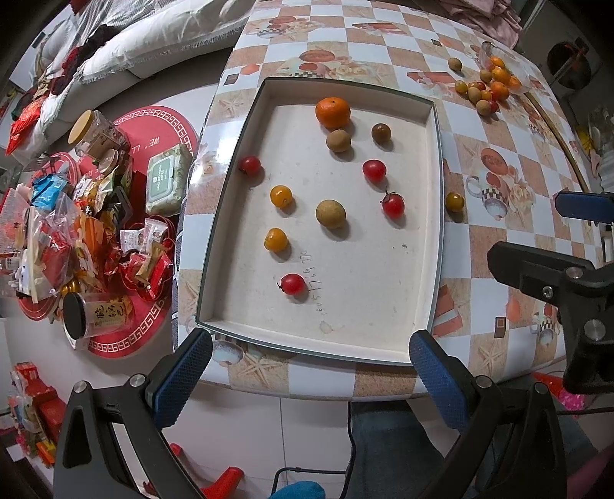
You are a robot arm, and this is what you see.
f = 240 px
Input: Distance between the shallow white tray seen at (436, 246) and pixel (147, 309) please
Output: 55.8 cm.
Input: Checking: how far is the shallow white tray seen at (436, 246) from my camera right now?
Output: 19.7 cm.
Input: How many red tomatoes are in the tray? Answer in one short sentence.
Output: There are four red tomatoes in the tray.
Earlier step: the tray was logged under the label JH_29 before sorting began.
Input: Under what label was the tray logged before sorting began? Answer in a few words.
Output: The label JH_29
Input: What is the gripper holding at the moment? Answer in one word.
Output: Nothing
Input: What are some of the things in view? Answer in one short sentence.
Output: There is a white tray with an orange, red and yellow cherry tomatoes and brown round items, on a table with a checked cloth, beside red round surfaces with snacks and jars.
